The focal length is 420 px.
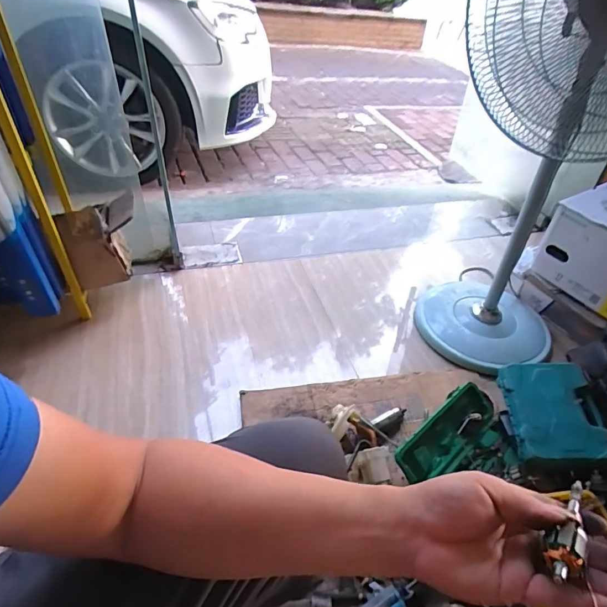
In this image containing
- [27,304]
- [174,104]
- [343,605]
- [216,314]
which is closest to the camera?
[343,605]

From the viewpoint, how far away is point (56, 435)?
26.7 cm

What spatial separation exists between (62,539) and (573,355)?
1.127m

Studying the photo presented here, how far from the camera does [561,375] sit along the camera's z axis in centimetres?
93.2

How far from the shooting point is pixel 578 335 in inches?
47.43

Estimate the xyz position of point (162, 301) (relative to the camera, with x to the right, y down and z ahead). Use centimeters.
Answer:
(-39.4, -0.1, 122.1)

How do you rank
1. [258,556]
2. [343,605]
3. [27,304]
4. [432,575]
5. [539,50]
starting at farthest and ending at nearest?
1. [27,304]
2. [539,50]
3. [343,605]
4. [258,556]
5. [432,575]

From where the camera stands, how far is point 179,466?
0.329 meters

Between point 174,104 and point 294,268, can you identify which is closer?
point 294,268

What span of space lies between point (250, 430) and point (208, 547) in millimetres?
149

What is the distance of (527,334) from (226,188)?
1.584 m

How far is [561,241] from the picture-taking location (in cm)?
118.0

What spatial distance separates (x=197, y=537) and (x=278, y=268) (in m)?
1.120

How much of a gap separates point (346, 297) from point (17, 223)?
0.914m

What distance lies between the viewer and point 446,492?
27.8 cm

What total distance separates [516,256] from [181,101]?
1.600m

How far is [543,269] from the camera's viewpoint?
124.6 centimetres

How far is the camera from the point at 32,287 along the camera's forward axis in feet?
3.258

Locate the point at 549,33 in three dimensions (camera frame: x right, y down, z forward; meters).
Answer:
(0.434, -0.471, 0.744)

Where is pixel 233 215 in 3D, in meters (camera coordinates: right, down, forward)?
(-0.277, -0.346, 1.745)

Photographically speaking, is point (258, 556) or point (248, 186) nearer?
point (258, 556)

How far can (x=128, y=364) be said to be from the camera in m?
1.121
